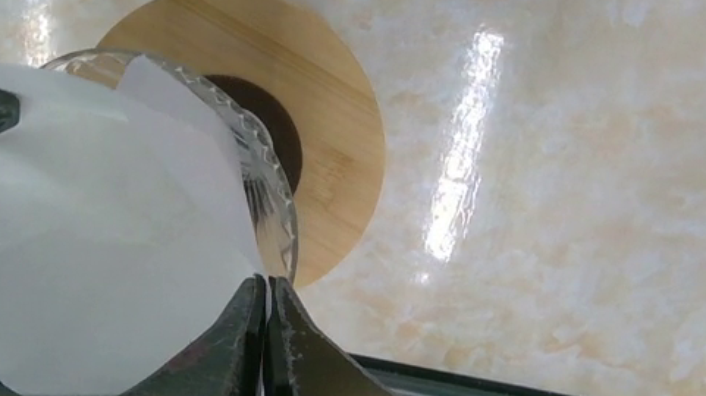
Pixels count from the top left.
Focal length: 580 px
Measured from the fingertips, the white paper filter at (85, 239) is 59 millimeters away.
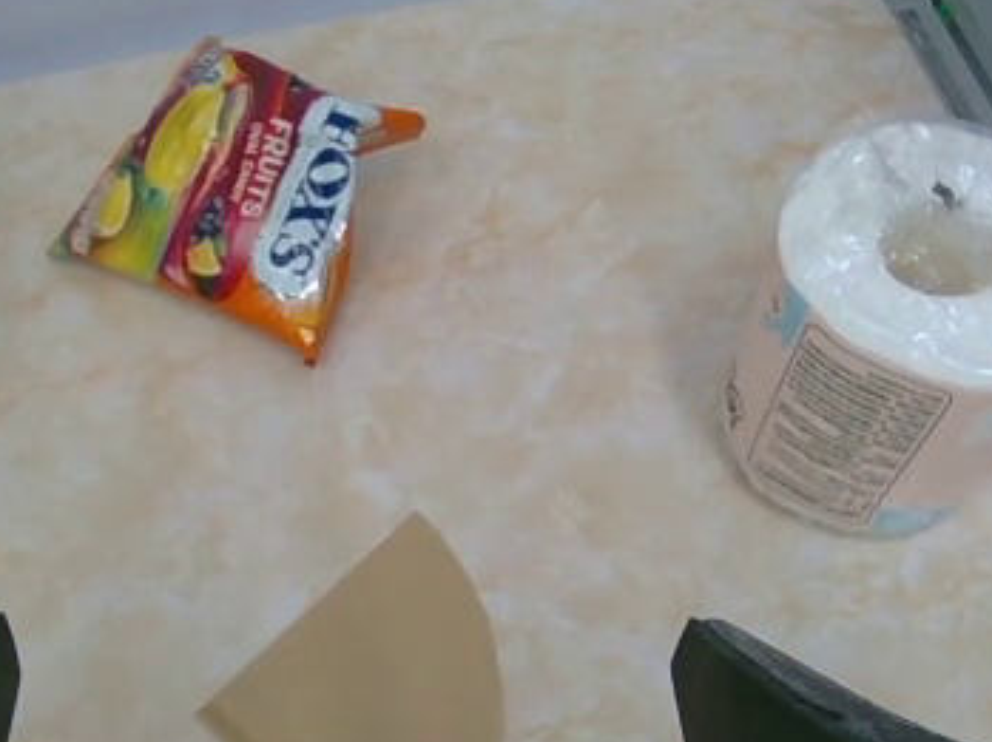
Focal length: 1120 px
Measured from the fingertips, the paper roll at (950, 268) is 291 millimeters away.
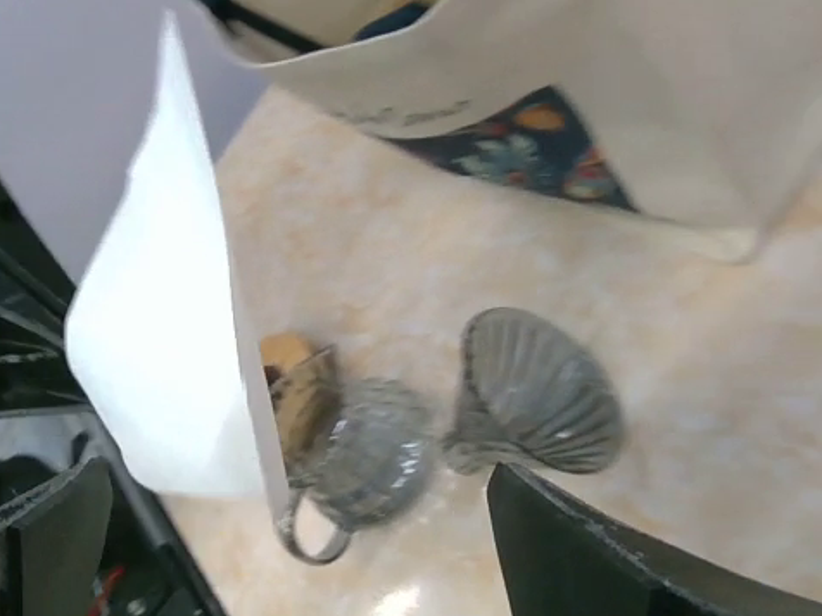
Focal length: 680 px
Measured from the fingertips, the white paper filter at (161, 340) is 61 millimeters away.
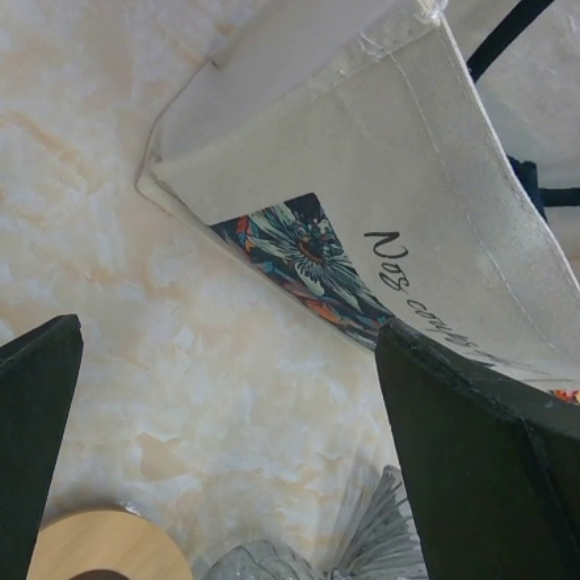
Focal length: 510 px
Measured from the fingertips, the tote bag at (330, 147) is 112 millimeters away.
